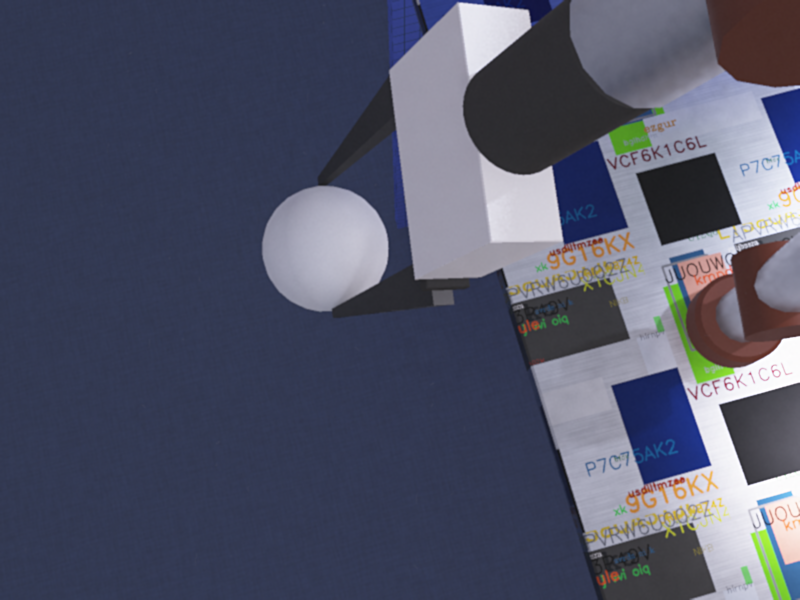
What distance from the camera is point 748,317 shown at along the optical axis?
0.703 metres

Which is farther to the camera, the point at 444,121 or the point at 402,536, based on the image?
the point at 402,536

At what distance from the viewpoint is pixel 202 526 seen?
1593 mm

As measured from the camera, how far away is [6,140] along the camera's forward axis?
1.765 m

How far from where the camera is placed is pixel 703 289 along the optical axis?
79.9cm

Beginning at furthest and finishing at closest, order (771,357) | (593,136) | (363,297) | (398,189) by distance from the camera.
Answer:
(398,189) > (771,357) > (363,297) > (593,136)

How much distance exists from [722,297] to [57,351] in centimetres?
123.1

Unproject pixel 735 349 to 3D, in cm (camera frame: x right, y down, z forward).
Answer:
(27.3, 4.0, 78.2)

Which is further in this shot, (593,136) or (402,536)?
(402,536)

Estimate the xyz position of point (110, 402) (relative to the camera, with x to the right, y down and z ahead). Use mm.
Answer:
(-495, 175, 1645)

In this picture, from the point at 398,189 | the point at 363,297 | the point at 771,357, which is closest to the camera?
the point at 363,297

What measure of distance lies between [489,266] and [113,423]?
1.382 meters

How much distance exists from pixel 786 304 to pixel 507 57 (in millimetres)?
437

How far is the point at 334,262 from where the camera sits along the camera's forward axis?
48.2 cm

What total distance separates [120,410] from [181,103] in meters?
0.575

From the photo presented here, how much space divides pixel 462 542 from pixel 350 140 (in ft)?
4.003

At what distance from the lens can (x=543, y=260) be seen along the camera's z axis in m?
0.838

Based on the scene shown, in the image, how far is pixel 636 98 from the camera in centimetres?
27.3

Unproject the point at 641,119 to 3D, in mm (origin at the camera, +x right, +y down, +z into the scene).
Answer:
(219, -163, 870)

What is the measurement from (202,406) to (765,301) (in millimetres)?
1141

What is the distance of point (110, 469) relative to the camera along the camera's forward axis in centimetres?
161.7

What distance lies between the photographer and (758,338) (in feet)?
2.355
